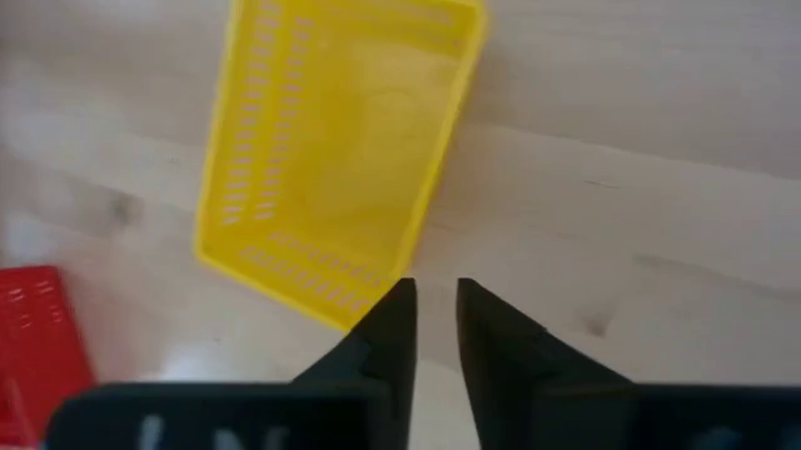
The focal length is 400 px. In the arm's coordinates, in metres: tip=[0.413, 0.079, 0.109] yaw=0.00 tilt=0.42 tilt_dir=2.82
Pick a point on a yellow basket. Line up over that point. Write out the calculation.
Yellow basket: at (337, 161)
Where the gripper would land: (505, 210)
Gap right in the image ≈ -0.099 m
Gap up in the image ≈ 0.023 m
Image right, in the arm's axes = (cos(yaw), sin(yaw)) = (cos(0.00), sin(0.00)) = (1.000, 0.000)
Image up, in the arm's axes = (-sin(yaw), cos(yaw)) = (0.000, 1.000)
Move = gap right × image right + gap up × image up = -0.099 × (1.000, 0.000) + 0.023 × (0.000, 1.000) = (-0.099, 0.023) m
New position = tip + move = (0.413, 0.079) + (-0.099, 0.023) = (0.314, 0.102) m
Length of the move = √((-0.099)² + 0.023²) = 0.102 m
Lined up to begin with (within 0.02 m)? 0.102 ≥ 0.02, so no
